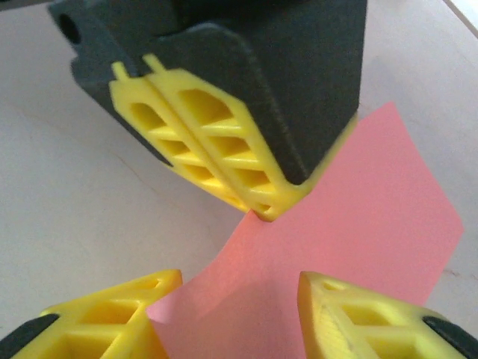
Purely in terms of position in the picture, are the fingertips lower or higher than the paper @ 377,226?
The fingertips are lower in the picture.

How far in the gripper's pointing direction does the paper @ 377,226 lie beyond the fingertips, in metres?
Roughly 0.070 m.

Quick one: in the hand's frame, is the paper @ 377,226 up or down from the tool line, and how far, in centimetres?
Move the gripper 2.7 cm down.

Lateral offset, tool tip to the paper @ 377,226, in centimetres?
Looks like 7.8 cm to the right.

